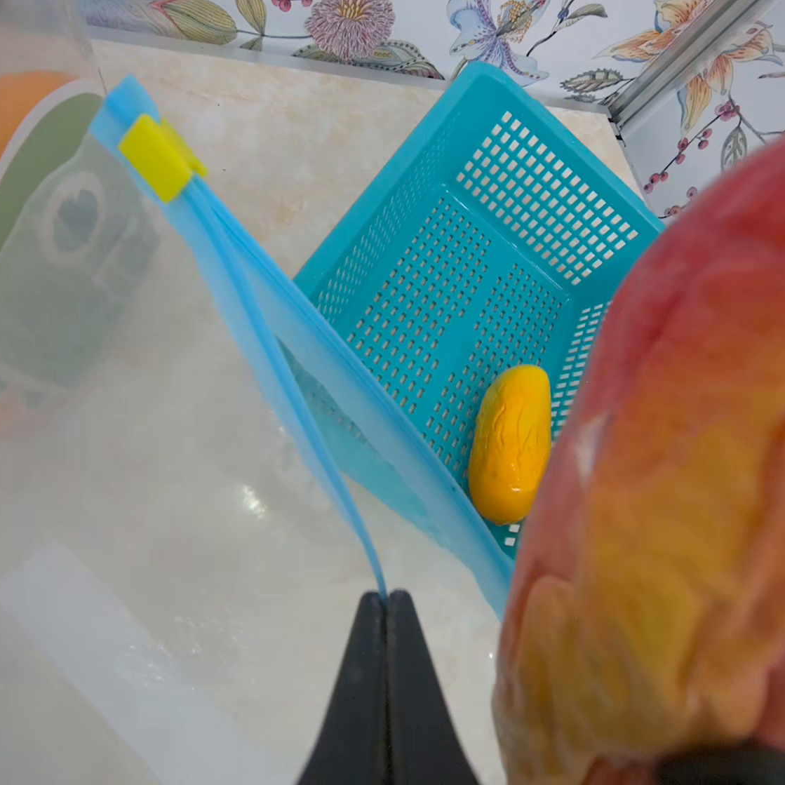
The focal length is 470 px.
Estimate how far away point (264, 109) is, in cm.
42.5
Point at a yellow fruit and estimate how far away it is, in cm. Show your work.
Location: (511, 445)
Endpoints: (497, 525), (526, 364)
Apparent size = √((526 − 497)² + (525 − 364)²) = 164 px
Actual size ≈ 11.8 cm
Depth = focal length × actual size ÷ apparent size = 470 × 11.8 ÷ 164 = 33.8 cm
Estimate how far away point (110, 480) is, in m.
0.29
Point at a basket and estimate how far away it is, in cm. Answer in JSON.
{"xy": [414, 285], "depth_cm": 42.0}
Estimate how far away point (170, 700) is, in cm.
26.5
